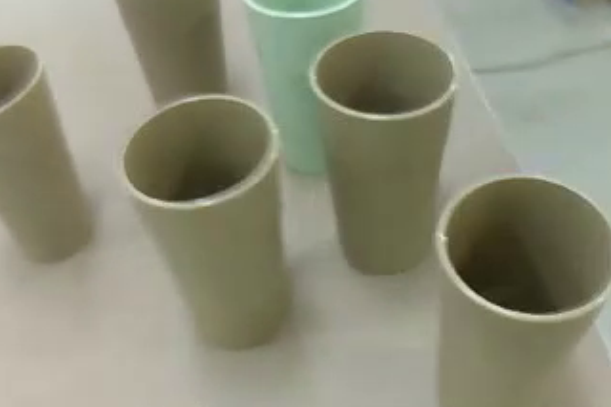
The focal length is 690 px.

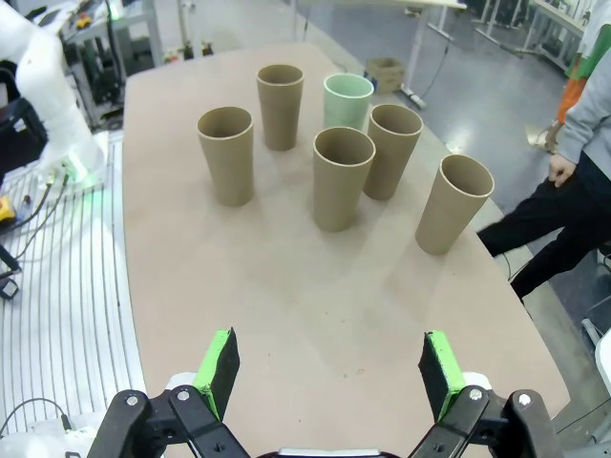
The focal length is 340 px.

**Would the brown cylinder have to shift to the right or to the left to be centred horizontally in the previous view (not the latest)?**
right

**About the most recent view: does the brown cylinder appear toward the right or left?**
right

